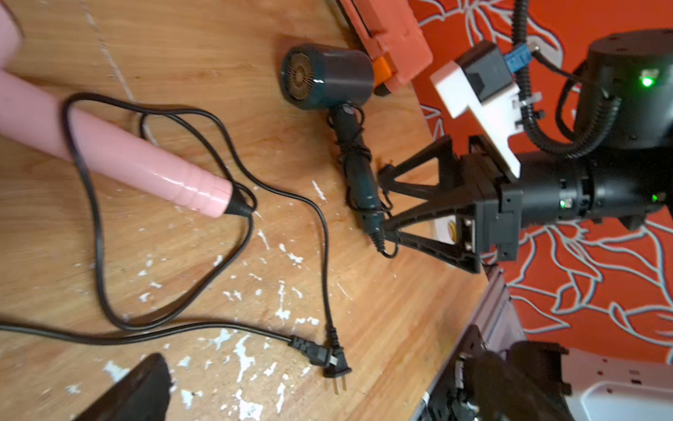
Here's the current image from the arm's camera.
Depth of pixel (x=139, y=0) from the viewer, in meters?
About 0.280 m.

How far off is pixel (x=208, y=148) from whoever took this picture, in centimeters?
It's roughly 29.6 cm from the lens.

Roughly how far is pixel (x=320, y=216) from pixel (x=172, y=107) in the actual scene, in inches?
Looks like 7.4 in.

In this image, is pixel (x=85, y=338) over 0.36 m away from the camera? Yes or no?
No

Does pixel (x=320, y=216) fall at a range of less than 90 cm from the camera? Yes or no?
Yes

